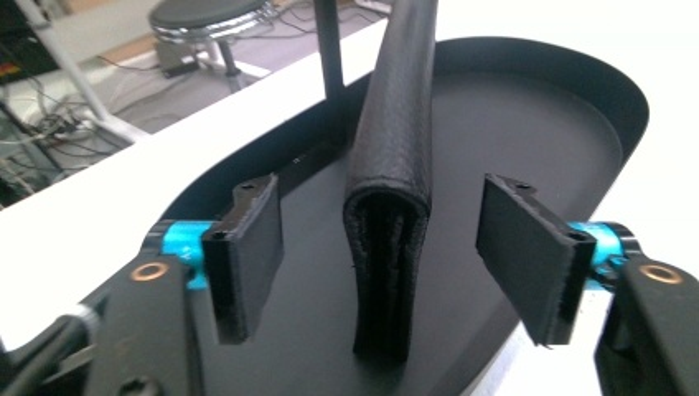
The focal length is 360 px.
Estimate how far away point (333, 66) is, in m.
0.199
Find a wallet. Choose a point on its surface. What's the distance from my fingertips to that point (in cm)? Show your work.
Where the fingertips would meet: pixel (380, 221), depth ~ 11.4 cm
Wallet: pixel (391, 198), depth ~ 7.5 cm
Forward = object depth - fingertip depth = 7.5 - 11.4 = -3.9 cm
Right of the fingertips ~ -0.1 cm
Down from the fingertips ~ -0.7 cm
Total distance = sqrt(forward**2 + right**2 + down**2) = sqrt((-3.9)**2 + (-0.1)**2 + (-0.7)**2) = 4.0 cm
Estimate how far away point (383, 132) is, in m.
0.086
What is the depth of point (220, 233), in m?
0.075
